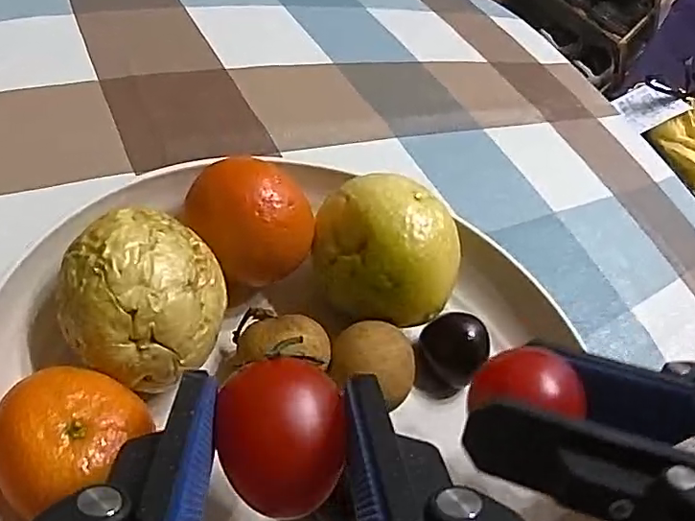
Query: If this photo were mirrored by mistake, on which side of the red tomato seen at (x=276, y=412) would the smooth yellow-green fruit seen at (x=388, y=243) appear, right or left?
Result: Left
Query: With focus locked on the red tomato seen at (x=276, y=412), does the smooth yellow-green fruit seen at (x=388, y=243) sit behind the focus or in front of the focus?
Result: Behind the focus
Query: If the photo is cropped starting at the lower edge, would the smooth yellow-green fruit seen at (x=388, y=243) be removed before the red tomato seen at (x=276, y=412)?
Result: No
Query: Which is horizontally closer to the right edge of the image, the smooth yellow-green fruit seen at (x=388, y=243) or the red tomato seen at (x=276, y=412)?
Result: The smooth yellow-green fruit
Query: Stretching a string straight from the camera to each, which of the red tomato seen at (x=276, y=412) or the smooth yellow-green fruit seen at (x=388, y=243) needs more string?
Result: The smooth yellow-green fruit
